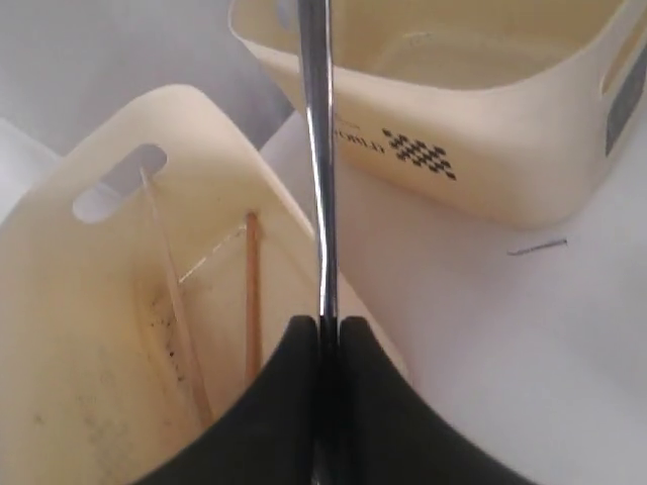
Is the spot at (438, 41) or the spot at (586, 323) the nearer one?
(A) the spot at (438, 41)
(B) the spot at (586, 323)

B

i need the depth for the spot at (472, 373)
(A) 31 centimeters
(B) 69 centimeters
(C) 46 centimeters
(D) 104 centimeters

A

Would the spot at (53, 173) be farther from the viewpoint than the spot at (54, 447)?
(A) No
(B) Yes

B

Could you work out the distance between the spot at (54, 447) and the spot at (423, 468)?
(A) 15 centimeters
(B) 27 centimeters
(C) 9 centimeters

B

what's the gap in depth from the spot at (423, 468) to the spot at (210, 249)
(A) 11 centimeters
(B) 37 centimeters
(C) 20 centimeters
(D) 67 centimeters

B

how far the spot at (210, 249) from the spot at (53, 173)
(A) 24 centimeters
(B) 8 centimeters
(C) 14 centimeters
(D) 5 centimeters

C

